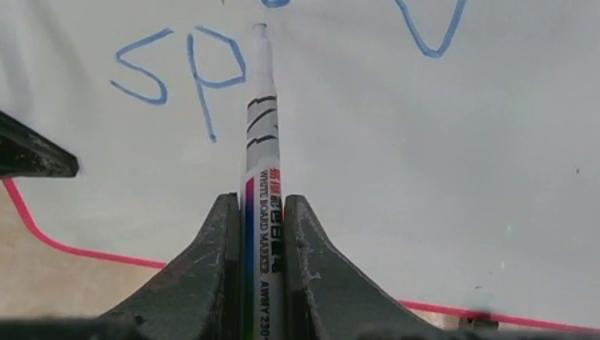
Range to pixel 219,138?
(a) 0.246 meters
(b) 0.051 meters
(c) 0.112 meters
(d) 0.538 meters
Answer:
a
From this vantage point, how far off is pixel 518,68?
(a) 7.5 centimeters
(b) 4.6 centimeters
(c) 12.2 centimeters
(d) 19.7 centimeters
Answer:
d
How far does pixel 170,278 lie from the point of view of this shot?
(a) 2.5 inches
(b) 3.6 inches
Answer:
b
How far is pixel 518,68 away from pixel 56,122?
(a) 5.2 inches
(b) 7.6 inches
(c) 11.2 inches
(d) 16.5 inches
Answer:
b
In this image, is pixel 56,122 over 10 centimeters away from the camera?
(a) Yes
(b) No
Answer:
a
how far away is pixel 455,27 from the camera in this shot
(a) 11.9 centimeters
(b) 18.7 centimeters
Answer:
b
